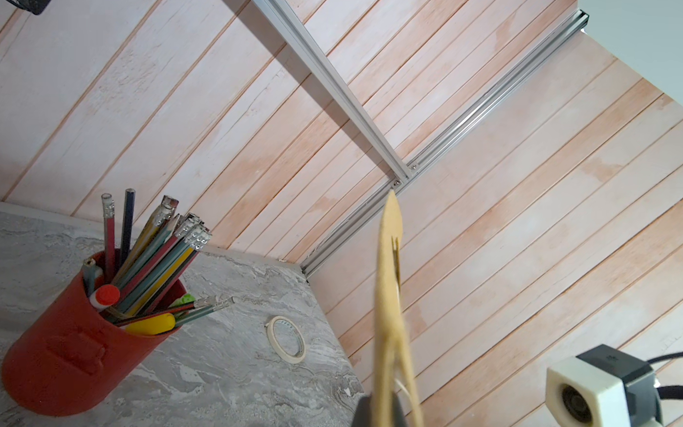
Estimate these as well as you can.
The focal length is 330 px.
measured depth of pixel x=538, y=402	65 centimetres
measured depth of pixel x=11, y=121	40 centimetres
measured depth of pixel x=235, y=275	65 centimetres
measured depth of pixel x=429, y=160	85 centimetres
measured depth of pixel x=611, y=83	70 centimetres
measured depth of pixel x=523, y=81	80 centimetres
pixel x=623, y=208 range from camera	65 centimetres
pixel x=523, y=81 distance from pixel x=11, y=121	93 centimetres
